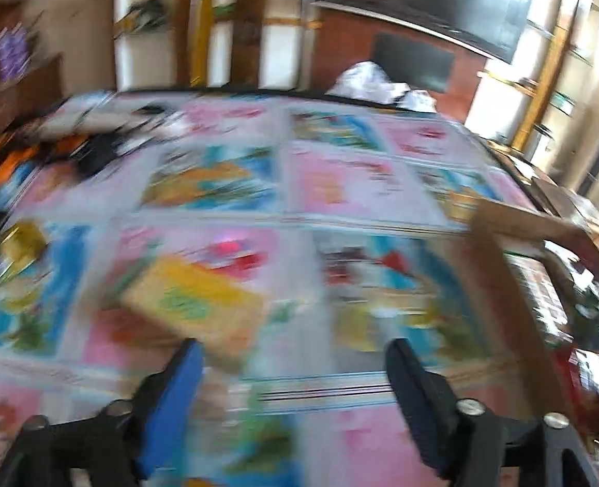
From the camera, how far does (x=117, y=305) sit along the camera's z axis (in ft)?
0.599

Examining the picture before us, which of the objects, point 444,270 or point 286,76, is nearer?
point 444,270

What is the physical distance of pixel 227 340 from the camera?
0.527ft

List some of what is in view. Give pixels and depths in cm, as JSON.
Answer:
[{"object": "yellow cracker packet", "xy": [193, 306], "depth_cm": 17.1}, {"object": "cardboard box", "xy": [511, 288], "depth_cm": 21.6}]

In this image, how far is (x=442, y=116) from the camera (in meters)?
0.530

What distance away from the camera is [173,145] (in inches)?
13.42

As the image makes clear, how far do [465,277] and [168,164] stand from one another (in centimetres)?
31.1

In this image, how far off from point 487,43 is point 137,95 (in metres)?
1.772

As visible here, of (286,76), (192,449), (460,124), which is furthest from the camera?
(286,76)

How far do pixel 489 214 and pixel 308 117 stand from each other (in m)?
0.291

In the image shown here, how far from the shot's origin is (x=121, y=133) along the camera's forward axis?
30.5 centimetres

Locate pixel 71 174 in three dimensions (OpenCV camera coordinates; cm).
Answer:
(-25.0, -7.9, 27.9)

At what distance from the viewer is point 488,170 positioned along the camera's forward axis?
41.8 centimetres

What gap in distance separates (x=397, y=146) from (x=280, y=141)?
171mm

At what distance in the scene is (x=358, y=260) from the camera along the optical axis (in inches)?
9.71

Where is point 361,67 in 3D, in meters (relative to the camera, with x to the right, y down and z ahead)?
(0.301, -0.849, 1.346)

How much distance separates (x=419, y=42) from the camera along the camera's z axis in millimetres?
1351
